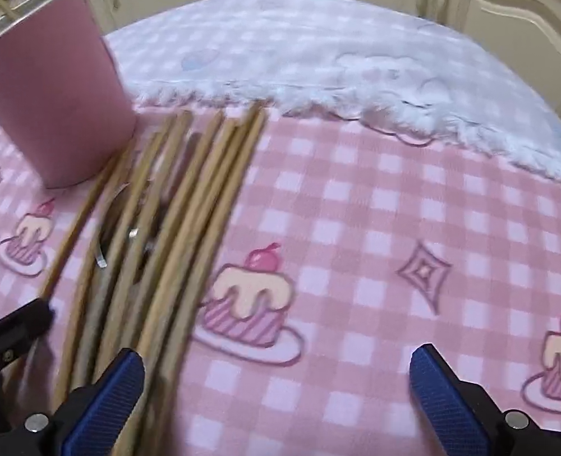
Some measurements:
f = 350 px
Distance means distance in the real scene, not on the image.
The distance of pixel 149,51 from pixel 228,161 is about 6.7 inches.
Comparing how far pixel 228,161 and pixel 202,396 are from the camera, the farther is pixel 228,161.
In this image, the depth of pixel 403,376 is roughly 4.7 inches.
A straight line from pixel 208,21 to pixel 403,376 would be 12.7 inches long.
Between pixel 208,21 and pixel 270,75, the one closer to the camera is pixel 270,75.
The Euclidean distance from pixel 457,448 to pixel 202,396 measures 3.7 inches.
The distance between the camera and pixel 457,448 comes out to 2.8 inches.
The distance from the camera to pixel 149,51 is 10.3 inches.
